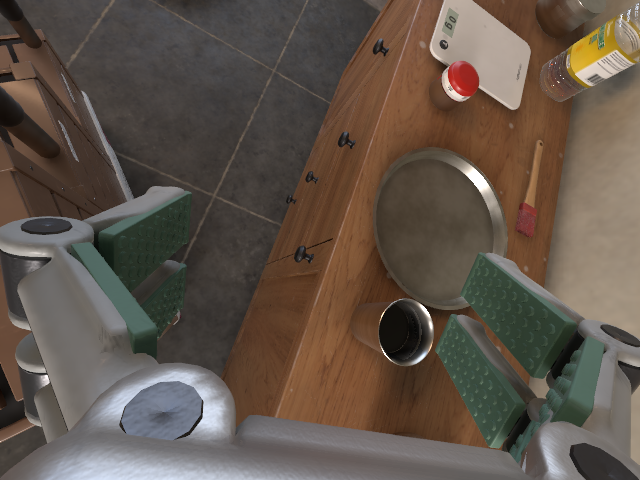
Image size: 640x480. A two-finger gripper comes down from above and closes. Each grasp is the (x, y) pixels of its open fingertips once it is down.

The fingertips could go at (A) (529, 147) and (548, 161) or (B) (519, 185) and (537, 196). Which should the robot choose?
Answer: B

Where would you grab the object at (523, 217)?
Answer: [[518, 186], [538, 200]]

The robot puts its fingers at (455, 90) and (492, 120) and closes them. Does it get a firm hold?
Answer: No

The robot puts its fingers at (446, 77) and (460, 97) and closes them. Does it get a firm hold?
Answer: No

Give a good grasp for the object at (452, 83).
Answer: [[438, 67], [467, 107]]

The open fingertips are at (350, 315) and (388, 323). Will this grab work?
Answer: Yes

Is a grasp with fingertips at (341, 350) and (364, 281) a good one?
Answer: No

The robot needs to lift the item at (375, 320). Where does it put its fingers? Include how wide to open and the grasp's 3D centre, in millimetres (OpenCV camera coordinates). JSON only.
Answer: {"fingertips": [[364, 355], [379, 294]], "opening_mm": 76, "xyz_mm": [64, 104, 383]}

